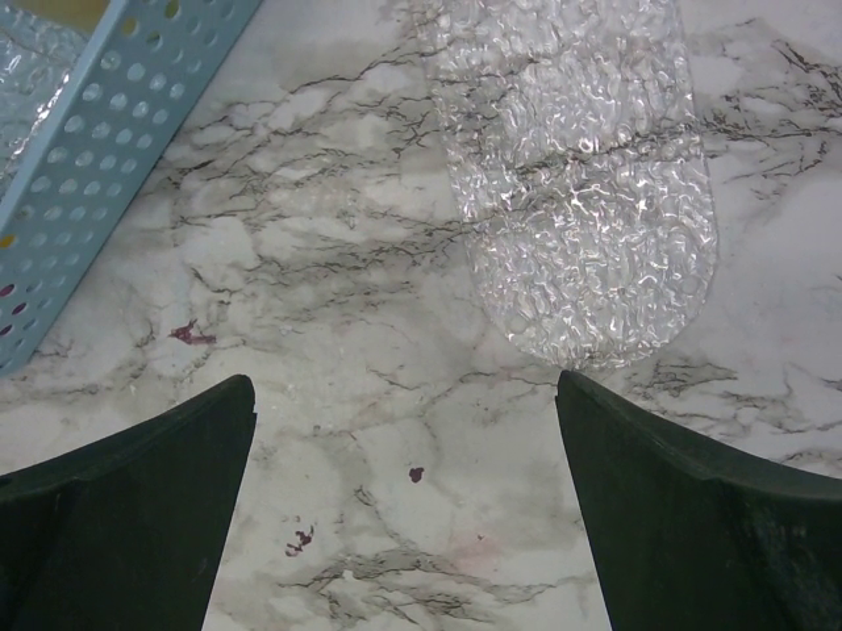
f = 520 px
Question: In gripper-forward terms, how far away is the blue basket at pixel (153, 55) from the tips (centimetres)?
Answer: 15.2 cm in the pointing direction.

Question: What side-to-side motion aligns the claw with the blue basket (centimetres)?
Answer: About 11.3 cm to the left.

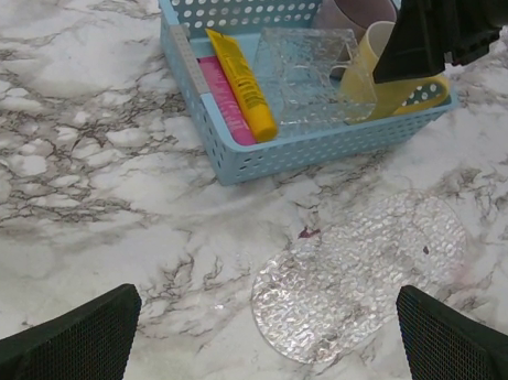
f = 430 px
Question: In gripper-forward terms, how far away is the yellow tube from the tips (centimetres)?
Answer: 31.4 cm in the pointing direction.

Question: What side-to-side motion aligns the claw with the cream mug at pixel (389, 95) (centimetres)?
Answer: About 11.6 cm to the right.

